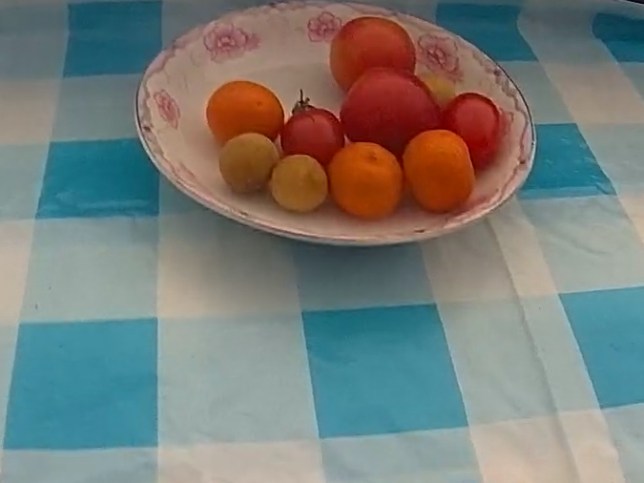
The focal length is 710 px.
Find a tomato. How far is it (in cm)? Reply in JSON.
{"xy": [469, 116], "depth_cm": 29.7}
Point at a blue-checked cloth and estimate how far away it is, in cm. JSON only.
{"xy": [216, 431], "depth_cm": 25.2}
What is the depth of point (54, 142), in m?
0.350
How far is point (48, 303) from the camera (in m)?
0.289
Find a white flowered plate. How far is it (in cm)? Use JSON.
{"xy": [279, 43], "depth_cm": 36.7}
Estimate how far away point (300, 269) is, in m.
0.296
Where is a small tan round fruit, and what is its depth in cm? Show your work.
Location: (247, 159)
Edge pixels: (232, 188), (260, 133)
Size in pixels = sqrt((260 - 232)^2 + (188 - 133)^2) = 62 px
Actual size: about 2.7 cm
Depth = focal length * actual size / size in pixels = 710 * 2.7 / 62 = 30.9 cm
